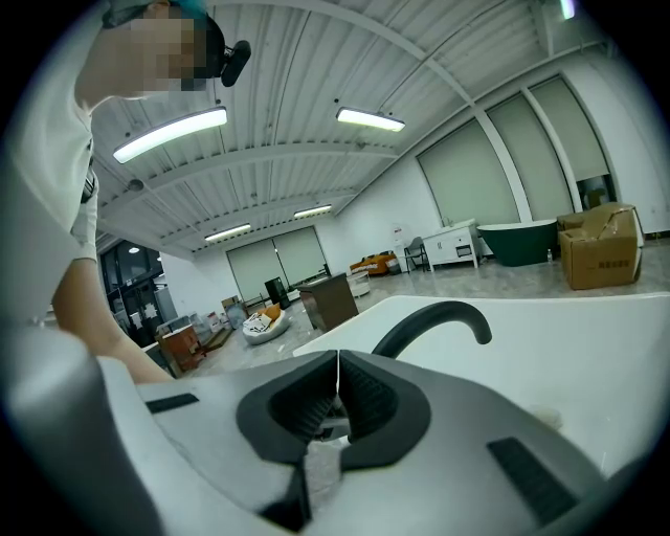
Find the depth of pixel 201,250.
The depth is 412.8 centimetres.
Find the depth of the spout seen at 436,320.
The depth is 14.3 centimetres.
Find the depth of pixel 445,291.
The depth is 200.7 centimetres.
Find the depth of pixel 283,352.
The depth is 204.4 centimetres.
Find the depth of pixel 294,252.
The depth is 524.7 centimetres.
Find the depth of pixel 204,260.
The depth is 417.3 centimetres.
